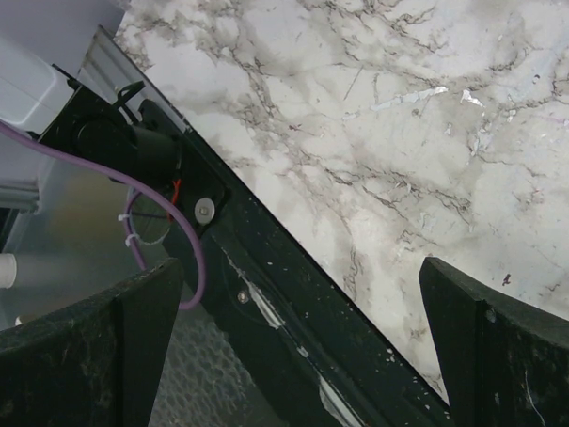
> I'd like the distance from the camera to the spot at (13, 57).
About 32.1 centimetres
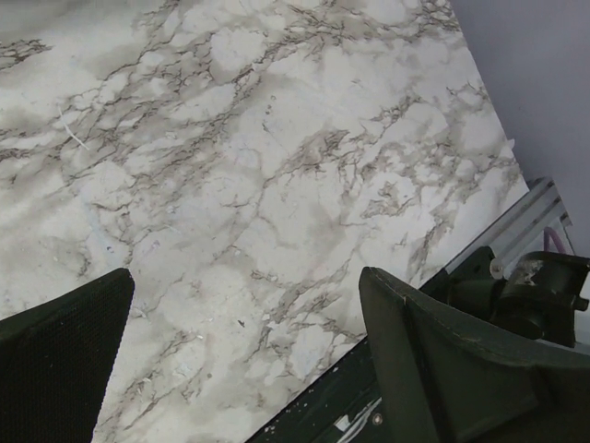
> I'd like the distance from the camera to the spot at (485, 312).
About 45.8 centimetres
